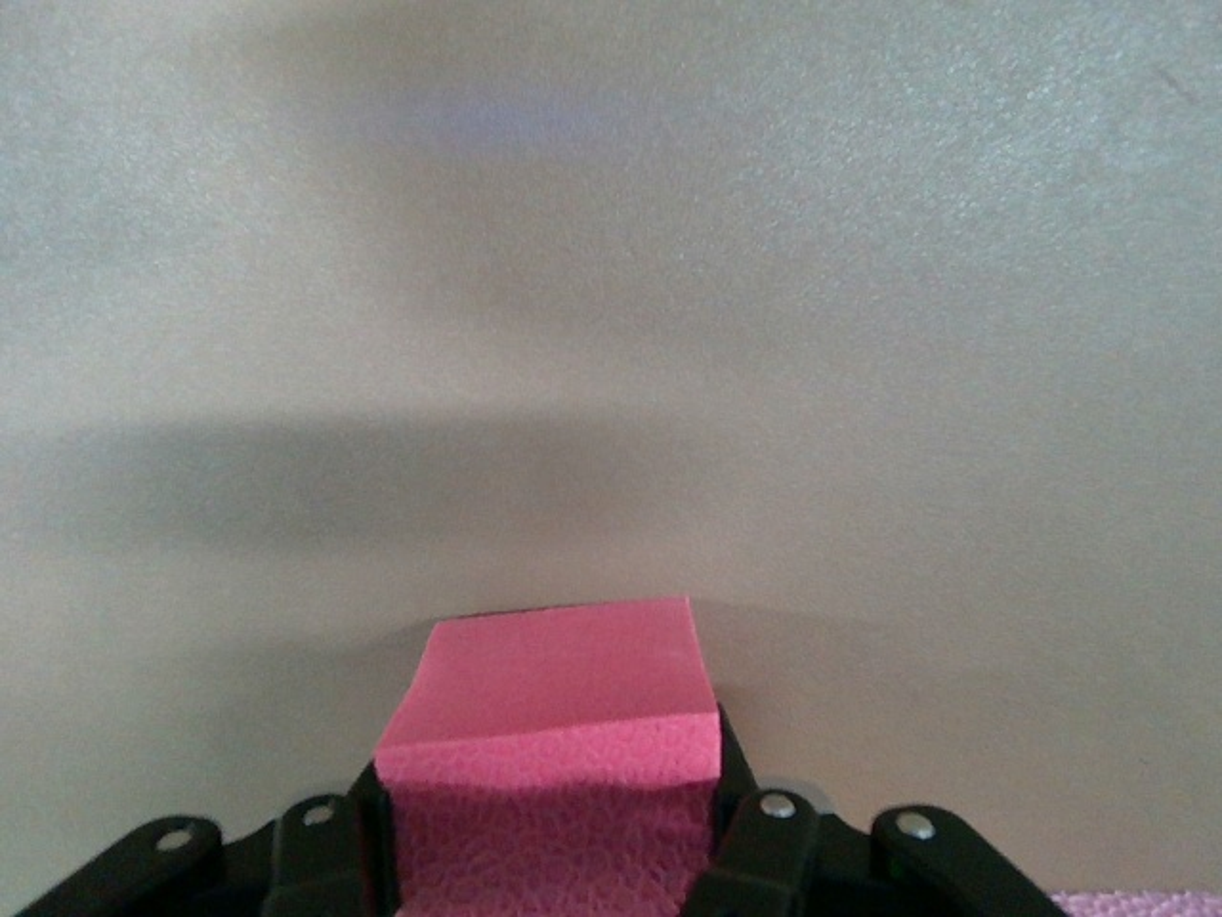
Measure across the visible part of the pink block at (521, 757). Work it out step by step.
Physical span ≈ 5.7 cm
Endpoints: (375, 757), (718, 757)
Span in the image = 718 - 375 = 343 px
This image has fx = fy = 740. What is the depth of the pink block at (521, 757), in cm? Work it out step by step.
Depth = focal length × physical span / span in the image = 740 × 5.7 / 343 = 12.3 cm
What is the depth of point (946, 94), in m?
0.148
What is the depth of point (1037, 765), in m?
0.178
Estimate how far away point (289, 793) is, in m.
0.195
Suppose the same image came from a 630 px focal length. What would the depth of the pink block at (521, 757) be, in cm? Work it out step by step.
Depth = focal length × physical span / span in the image = 630 × 5.7 / 343 = 10.5 cm
